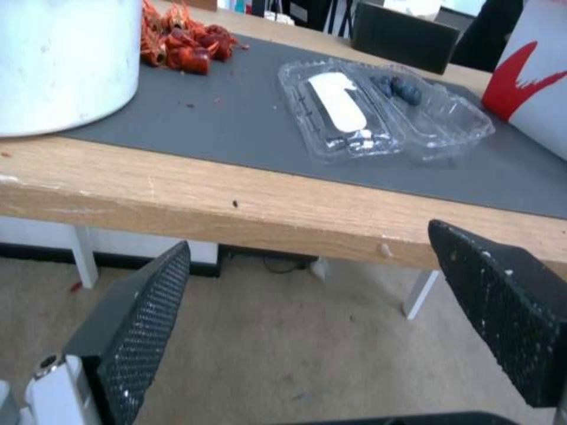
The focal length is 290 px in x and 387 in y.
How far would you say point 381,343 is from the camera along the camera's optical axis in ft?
3.593

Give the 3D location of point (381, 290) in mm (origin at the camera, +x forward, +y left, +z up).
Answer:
(1273, -437, -243)

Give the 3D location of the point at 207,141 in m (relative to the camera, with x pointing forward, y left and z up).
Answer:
(0.266, 0.070, 0.053)

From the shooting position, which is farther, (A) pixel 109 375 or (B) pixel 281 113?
(B) pixel 281 113

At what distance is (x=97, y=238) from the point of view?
1039mm

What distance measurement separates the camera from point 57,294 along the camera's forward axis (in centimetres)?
99.2

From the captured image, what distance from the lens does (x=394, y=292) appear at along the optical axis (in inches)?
50.52

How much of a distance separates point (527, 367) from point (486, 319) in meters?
0.015

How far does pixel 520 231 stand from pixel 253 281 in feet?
3.232

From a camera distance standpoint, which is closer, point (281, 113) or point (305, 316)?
point (281, 113)

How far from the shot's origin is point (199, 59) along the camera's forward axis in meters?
0.364

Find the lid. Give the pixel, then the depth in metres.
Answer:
(338, 110), 0.315 metres

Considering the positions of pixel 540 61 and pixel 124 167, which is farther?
pixel 540 61

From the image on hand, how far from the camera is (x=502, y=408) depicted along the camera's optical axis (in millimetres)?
1025

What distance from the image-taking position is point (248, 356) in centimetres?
96.4

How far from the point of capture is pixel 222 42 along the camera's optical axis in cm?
42.2

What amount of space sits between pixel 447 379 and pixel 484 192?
3.174 feet

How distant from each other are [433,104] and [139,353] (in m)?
0.408
